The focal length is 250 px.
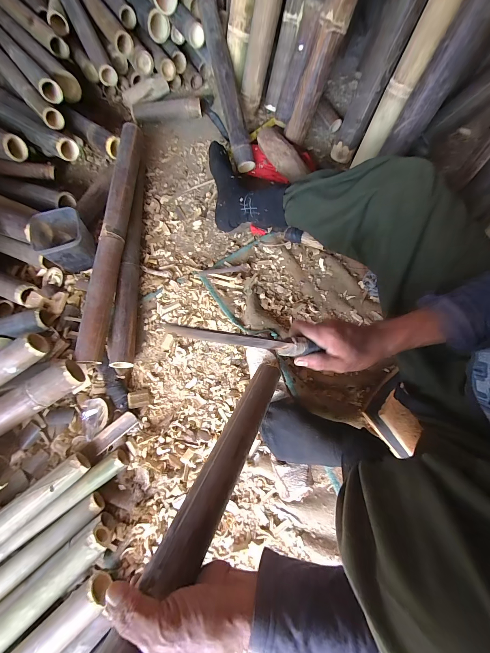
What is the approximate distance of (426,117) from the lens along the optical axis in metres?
0.54

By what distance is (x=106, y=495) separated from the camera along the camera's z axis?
0.52m

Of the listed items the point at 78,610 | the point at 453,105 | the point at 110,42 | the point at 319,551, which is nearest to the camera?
the point at 78,610

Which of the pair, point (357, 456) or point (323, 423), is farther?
point (323, 423)

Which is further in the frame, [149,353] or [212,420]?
[149,353]

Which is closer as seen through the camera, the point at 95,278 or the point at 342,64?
the point at 95,278

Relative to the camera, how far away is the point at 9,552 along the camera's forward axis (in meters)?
0.47

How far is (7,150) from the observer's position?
66.9 centimetres

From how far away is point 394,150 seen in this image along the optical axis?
604 mm

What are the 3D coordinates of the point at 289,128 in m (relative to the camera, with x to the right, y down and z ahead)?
(0.125, -0.557, 0.706)

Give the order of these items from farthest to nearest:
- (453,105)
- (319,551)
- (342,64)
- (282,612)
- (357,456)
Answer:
(342,64), (453,105), (319,551), (357,456), (282,612)

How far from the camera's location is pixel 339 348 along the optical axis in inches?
13.59

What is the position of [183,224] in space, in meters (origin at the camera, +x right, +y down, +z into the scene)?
(-0.180, -0.300, 0.733)

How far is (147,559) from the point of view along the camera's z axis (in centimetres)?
49.4

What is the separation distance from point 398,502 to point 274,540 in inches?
17.52

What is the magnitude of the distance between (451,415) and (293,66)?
92.6 cm

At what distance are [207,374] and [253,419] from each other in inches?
8.36

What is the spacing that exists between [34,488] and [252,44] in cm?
116.3

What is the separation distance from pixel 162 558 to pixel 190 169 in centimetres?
91.0

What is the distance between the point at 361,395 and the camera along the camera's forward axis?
22.24 inches

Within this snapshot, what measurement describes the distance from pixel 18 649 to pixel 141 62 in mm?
1397

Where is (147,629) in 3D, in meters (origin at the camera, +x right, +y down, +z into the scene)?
(-0.084, 0.262, 0.217)

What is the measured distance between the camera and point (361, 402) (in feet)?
1.84
